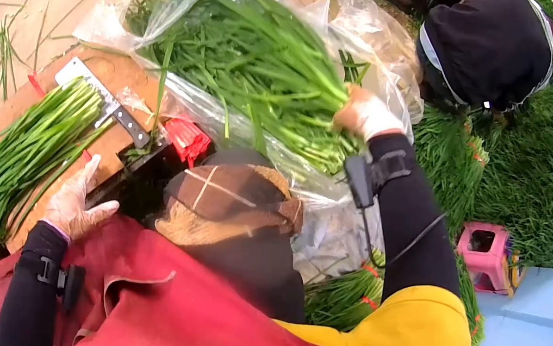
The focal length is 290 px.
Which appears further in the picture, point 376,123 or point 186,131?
point 186,131

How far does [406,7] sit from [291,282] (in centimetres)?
154.2

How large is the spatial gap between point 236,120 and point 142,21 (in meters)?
0.32

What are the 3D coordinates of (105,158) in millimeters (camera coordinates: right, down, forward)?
(-330, -32, 483)

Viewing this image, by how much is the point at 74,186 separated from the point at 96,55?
1.038 feet

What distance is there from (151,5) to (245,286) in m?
0.59

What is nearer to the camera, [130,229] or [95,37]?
[95,37]

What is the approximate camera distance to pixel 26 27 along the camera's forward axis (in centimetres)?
64.3

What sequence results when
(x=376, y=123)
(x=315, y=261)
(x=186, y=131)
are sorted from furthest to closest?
(x=315, y=261) → (x=186, y=131) → (x=376, y=123)

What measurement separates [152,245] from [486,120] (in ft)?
5.53

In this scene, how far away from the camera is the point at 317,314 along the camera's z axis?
0.86m

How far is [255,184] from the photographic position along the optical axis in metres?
0.41

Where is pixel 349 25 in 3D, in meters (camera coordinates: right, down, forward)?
(0.293, -0.563, 0.964)

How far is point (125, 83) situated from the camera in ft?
1.68

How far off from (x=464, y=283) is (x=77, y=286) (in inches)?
52.23

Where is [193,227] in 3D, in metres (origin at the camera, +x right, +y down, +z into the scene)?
(-0.123, 0.081, 0.403)

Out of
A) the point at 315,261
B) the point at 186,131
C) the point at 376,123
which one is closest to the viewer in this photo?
the point at 376,123

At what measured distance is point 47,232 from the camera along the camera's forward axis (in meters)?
0.29

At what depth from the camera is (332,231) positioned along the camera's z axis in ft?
3.14

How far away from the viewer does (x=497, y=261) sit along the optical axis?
950mm

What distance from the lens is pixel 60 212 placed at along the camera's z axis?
0.32 meters

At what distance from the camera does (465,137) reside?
46.09 inches

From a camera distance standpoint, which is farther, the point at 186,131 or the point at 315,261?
the point at 315,261
